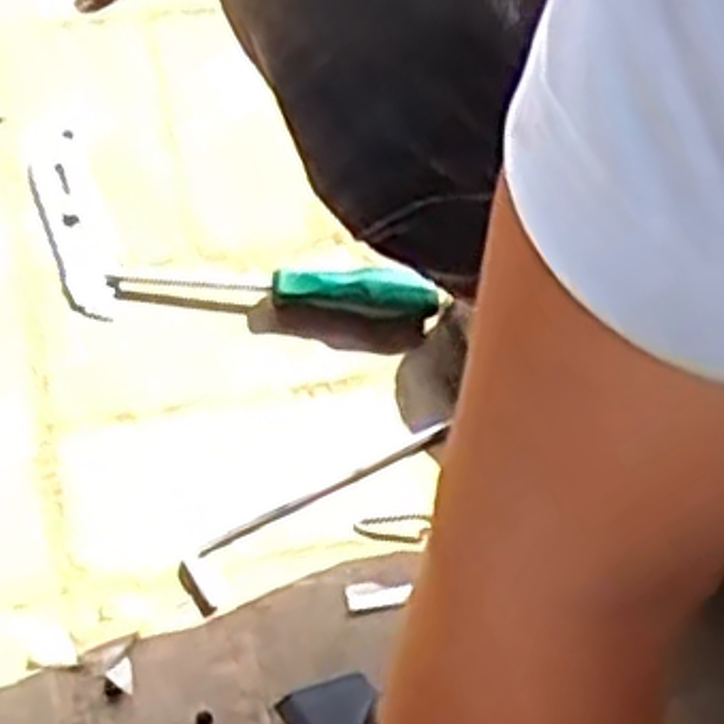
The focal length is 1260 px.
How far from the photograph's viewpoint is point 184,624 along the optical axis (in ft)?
2.083

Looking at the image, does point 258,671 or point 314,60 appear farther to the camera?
point 258,671

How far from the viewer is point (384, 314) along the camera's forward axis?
0.723m

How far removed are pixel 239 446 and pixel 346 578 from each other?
0.317 ft

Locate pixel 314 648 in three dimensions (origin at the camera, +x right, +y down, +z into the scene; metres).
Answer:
(-0.025, 0.147, 0.633)

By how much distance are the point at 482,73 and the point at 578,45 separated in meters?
0.100

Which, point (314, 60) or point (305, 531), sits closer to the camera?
point (314, 60)

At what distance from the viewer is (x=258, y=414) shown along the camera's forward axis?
2.310 feet

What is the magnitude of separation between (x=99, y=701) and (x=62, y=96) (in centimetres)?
38.9

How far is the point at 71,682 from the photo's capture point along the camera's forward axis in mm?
610

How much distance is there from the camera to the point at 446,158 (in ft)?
1.219

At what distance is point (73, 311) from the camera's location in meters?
0.728

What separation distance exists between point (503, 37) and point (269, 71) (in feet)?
0.229

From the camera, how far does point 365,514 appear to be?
674 millimetres

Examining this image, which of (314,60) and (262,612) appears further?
(262,612)

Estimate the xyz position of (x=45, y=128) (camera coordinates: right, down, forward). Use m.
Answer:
(-0.195, -0.141, 0.783)

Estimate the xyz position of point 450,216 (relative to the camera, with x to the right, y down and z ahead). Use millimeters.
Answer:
(26, -42, 383)

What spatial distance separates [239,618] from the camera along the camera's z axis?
63.9 centimetres

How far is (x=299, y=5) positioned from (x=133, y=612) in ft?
1.233

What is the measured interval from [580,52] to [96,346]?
50.2 centimetres

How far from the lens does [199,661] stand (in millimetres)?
624
